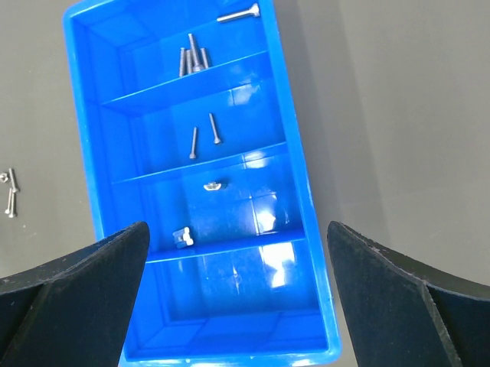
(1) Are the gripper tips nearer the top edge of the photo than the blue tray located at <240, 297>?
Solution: Yes.
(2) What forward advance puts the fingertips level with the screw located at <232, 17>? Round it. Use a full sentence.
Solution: The forward offset of the screw located at <232, 17> from the gripper's fingertips along the gripper's pointing direction is 27 cm.
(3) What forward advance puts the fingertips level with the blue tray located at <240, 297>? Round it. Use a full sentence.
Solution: The forward offset of the blue tray from the gripper's fingertips along the gripper's pointing direction is 3 cm.
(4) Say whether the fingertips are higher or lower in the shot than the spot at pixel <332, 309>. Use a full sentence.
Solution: In the shot, the fingertips appear higher than the spot at pixel <332, 309>.
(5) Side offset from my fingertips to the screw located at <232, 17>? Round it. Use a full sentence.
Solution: The left-right offset of the screw located at <232, 17> with respect to the end effector is 1 cm to the left.
